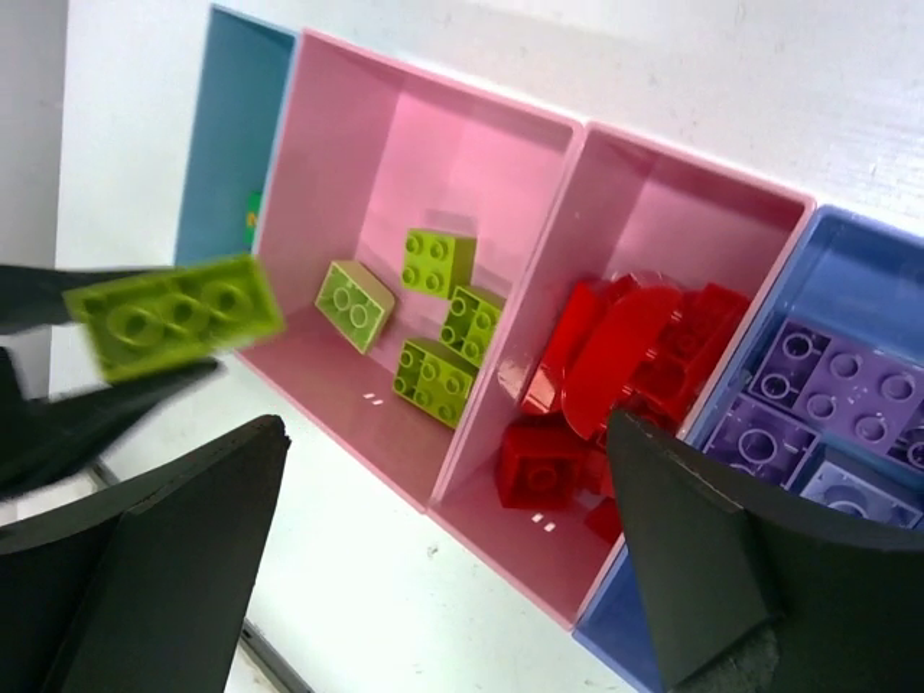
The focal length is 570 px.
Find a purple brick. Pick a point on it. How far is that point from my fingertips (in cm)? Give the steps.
Where the fingertips would meet: pixel (444, 424), depth ≈ 14.9 cm
Purple brick: pixel (797, 350), depth ≈ 20.1 cm
Forward = object depth - fingertip depth = 20.1 - 14.9 = 5.2 cm
Right of the fingertips ≈ 12.3 cm
Down from the fingertips ≈ -1.9 cm
Straight-line distance = √(forward² + right² + down²) = √(5.2² + 12.3² + (-1.9)²) = 13.5 cm
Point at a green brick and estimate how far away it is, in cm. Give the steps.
Pixel: (149, 324)
Edge pixels: (165, 273), (187, 361)
Size in the image = √((187 - 165)² + (361 - 273)²) = 91 px
Physical size ≈ 3.3 cm
Depth = focal length · physical size / size in the image = 570 · 3.3 / 91 = 20.7 cm
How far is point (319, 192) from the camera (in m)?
0.303
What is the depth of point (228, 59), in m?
0.305
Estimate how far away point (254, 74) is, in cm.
32.0
